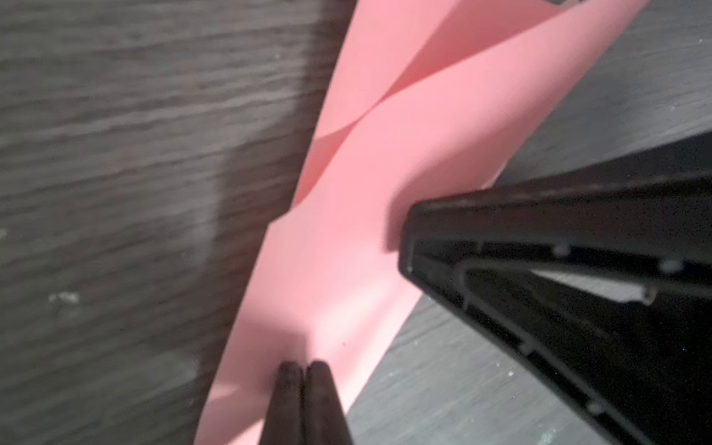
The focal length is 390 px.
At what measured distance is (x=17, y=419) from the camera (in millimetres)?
69

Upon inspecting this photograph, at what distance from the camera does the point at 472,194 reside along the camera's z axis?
91mm

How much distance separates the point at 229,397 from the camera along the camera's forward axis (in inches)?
3.66

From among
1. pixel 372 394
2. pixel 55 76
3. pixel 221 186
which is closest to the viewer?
pixel 55 76

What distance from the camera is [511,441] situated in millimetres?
179

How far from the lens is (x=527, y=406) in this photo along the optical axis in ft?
0.580

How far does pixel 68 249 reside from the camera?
0.207ft

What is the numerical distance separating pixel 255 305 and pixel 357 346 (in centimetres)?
3.4

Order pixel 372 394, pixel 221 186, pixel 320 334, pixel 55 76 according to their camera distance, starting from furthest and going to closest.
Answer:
pixel 372 394 → pixel 320 334 → pixel 221 186 → pixel 55 76

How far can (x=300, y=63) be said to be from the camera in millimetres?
74

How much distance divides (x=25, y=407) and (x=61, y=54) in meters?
0.060

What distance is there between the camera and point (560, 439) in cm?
20.5

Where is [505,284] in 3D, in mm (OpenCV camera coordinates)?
(32, 12, 96)

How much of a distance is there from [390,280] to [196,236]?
0.053 m

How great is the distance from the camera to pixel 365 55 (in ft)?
0.263

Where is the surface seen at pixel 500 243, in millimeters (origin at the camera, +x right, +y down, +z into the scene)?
(29, 3, 89)

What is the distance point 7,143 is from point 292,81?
49 millimetres

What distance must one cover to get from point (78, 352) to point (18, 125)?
4.1cm

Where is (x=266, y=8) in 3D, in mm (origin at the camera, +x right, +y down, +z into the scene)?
(-16, -37, 67)

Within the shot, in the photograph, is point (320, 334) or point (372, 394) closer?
point (320, 334)

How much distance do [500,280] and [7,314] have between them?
9.7 centimetres

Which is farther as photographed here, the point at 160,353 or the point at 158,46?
the point at 160,353

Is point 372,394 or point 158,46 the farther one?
point 372,394
